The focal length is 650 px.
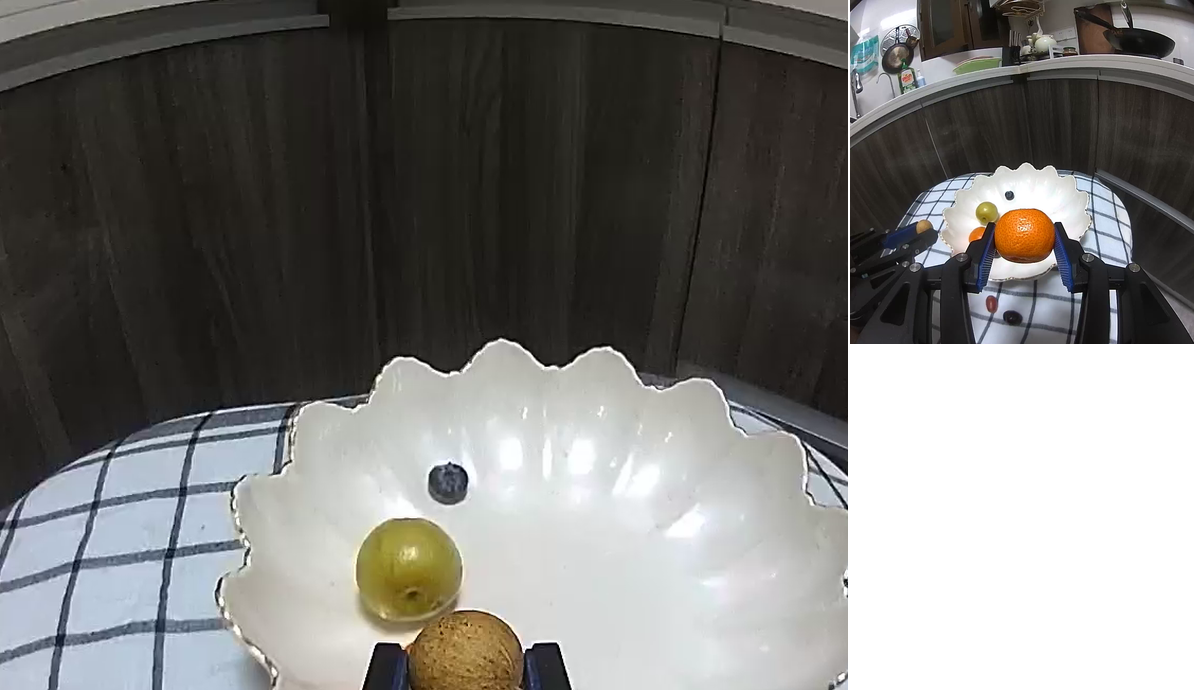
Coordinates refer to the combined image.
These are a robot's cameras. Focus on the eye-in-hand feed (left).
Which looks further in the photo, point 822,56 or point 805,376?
point 805,376

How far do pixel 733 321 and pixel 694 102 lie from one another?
20.1 centimetres

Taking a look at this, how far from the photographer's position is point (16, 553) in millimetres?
333

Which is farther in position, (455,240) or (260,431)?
(455,240)

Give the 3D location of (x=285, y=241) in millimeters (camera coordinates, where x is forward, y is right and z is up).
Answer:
(688, -148, 115)

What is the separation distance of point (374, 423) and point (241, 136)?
38.2 centimetres

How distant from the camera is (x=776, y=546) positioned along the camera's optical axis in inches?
11.01

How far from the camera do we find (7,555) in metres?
0.33

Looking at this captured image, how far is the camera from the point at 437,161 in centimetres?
69.0

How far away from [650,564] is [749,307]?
321mm

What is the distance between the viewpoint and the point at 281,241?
2.240 ft

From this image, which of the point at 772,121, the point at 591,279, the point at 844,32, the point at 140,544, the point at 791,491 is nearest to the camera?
the point at 791,491

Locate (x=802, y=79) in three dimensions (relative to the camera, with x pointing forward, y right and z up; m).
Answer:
(0.429, 0.290, 0.232)

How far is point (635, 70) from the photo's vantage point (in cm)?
51.9

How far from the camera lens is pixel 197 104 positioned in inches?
21.66

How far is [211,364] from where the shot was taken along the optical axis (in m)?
0.65

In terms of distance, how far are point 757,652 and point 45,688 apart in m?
0.35
